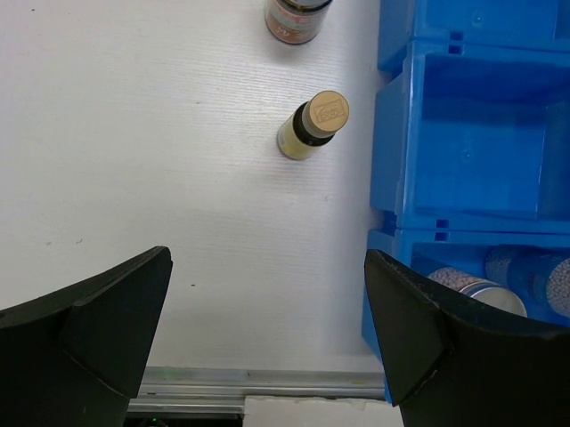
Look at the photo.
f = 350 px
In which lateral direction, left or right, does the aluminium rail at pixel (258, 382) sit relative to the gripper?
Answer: Pretty sure it's left.
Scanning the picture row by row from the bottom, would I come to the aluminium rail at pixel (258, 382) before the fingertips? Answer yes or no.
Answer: Yes.
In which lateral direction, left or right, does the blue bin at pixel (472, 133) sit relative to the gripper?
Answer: Pretty sure it's right.
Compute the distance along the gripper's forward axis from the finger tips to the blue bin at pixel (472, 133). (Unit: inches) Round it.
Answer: Roughly 10 inches ahead of the tips.
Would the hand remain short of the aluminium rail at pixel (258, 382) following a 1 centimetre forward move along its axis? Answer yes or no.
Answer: yes
